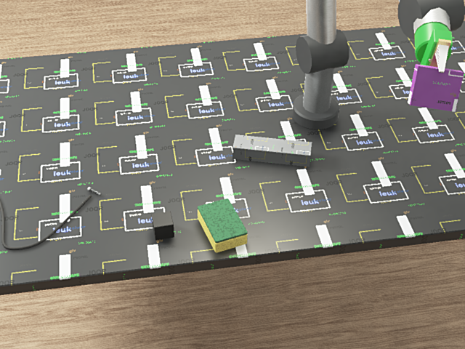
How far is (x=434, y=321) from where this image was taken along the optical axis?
215.1 cm

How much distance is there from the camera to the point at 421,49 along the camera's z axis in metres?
1.359

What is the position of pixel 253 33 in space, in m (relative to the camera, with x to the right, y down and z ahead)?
(0.095, -0.624, 3.287)

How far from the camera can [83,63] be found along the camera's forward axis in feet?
6.599

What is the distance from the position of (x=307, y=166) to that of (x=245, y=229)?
275 mm

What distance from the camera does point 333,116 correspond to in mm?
1799

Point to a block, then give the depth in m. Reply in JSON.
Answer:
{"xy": [163, 225], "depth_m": 1.515}

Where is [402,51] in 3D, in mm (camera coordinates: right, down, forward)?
(476, -342, 2068)

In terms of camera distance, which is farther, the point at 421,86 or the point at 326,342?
the point at 326,342

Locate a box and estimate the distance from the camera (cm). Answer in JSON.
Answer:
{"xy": [272, 150], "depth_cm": 169.6}

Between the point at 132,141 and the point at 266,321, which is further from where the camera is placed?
the point at 266,321

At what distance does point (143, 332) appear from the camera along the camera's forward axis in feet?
6.936

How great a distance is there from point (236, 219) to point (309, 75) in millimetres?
425

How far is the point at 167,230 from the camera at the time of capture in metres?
1.527

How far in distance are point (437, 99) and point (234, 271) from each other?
113.0 cm

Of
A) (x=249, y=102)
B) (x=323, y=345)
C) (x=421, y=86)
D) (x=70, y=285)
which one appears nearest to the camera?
(x=421, y=86)

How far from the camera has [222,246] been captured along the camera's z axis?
150.8 cm

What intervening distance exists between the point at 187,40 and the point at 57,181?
1.698 m

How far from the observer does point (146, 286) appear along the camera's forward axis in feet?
7.342
